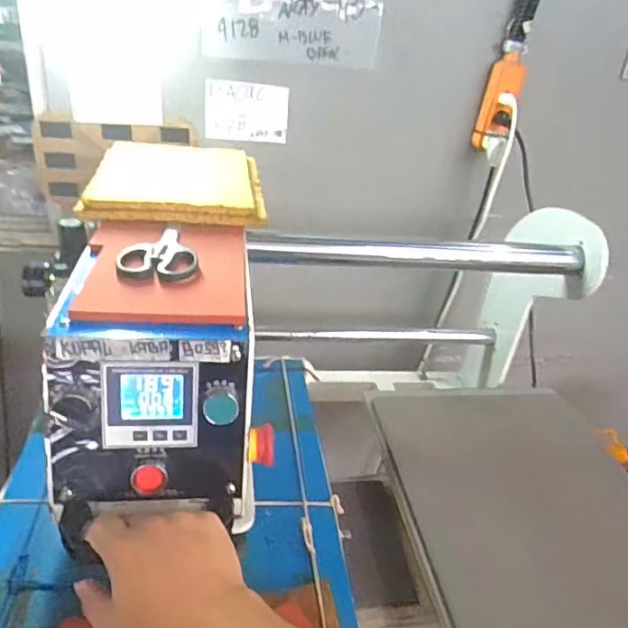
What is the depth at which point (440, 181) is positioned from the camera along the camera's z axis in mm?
1145

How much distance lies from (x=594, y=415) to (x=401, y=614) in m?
1.137

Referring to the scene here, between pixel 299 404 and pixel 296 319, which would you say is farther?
pixel 296 319

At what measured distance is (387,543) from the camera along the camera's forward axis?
0.919 metres

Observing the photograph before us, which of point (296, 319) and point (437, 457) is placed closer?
point (437, 457)

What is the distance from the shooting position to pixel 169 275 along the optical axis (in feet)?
1.552

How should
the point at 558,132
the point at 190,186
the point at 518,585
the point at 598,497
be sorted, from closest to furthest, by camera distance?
the point at 190,186 → the point at 598,497 → the point at 518,585 → the point at 558,132

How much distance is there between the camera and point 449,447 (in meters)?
1.024

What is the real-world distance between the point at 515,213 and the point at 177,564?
36.41 inches

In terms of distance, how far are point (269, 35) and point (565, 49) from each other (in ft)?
2.184

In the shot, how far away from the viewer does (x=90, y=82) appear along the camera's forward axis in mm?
947

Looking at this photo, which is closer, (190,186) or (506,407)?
(190,186)

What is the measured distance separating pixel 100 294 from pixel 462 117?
0.897m

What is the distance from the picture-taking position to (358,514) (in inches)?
36.42

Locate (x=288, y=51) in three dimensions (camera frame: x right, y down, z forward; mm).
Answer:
(-47, -480, 971)

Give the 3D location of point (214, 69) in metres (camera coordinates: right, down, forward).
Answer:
(-0.180, -0.442, 0.959)

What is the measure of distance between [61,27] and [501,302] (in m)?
0.961

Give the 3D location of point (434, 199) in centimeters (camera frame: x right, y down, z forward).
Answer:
(26.5, -25.1, 116.4)

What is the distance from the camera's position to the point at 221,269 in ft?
1.633

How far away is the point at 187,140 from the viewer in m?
1.014

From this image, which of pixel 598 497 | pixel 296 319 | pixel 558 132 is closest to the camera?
pixel 598 497

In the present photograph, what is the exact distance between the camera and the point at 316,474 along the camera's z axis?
2.401 ft

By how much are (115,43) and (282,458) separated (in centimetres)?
76.1
